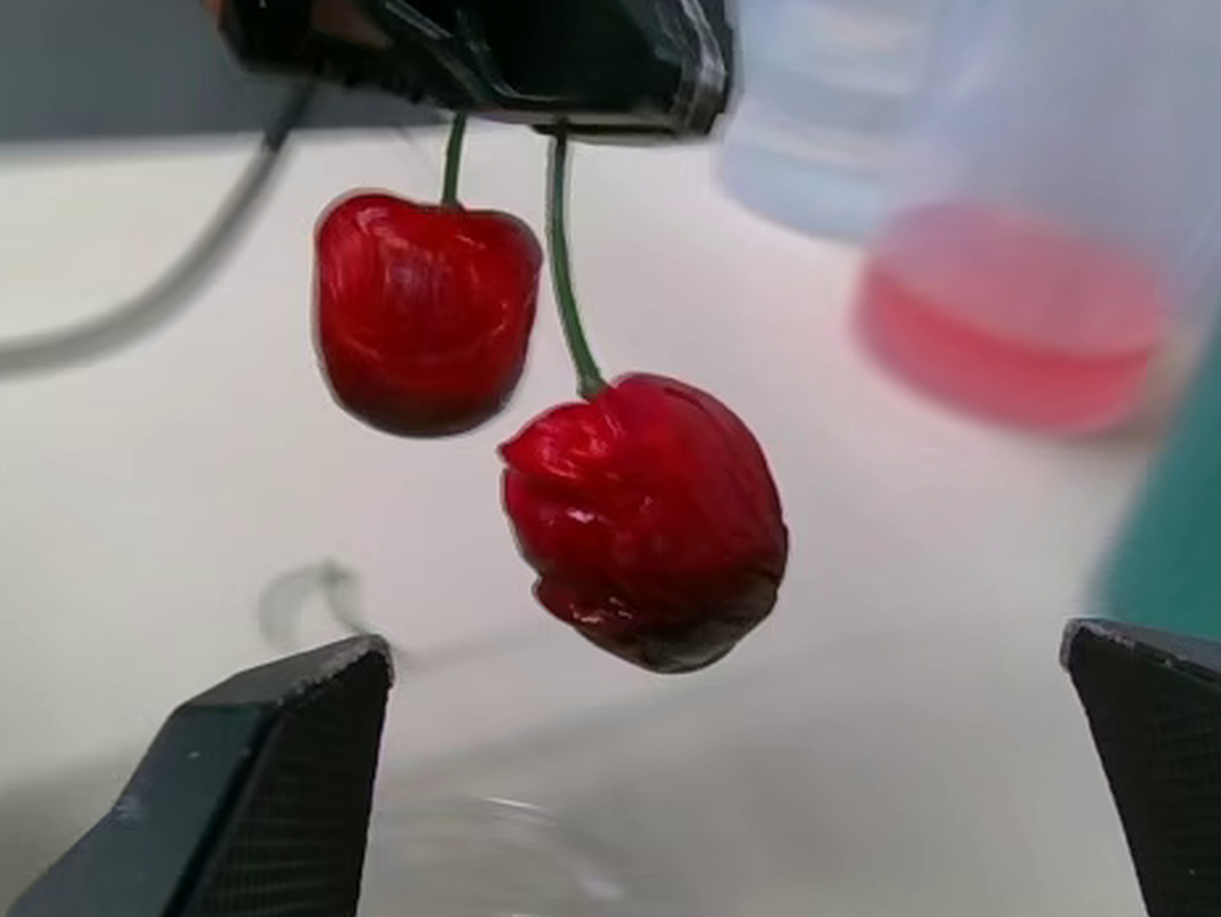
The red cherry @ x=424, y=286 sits 11.5 centimetres from the camera.
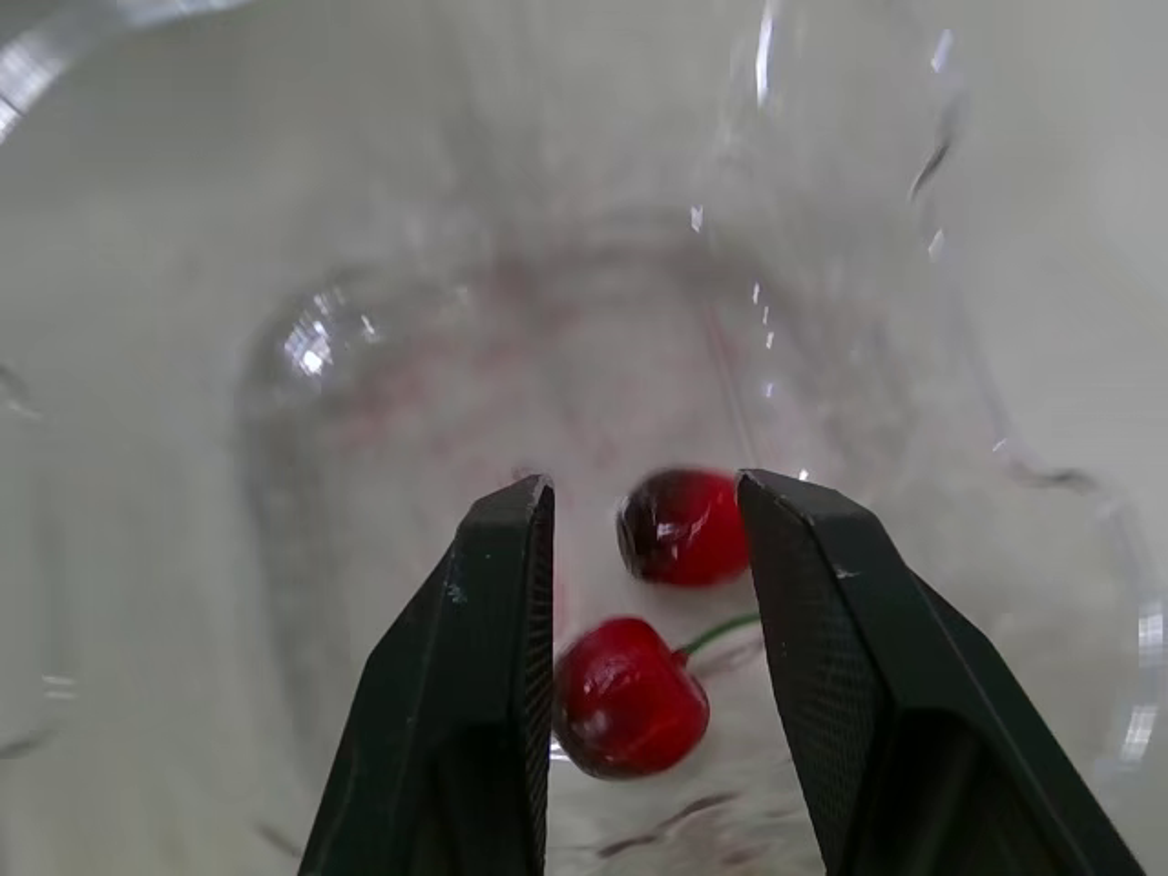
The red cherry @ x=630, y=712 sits 13.5 centimetres from the camera.
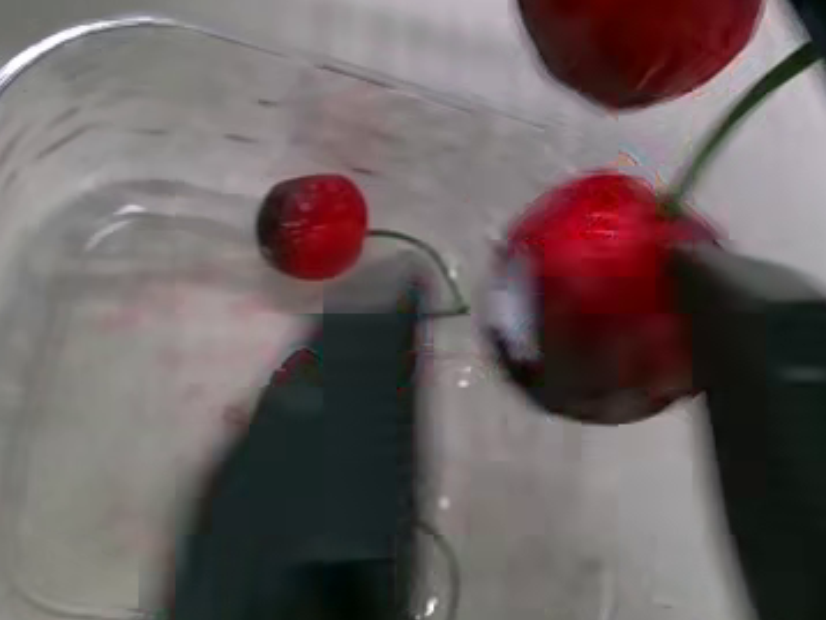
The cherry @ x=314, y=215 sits 25.0 centimetres from the camera.
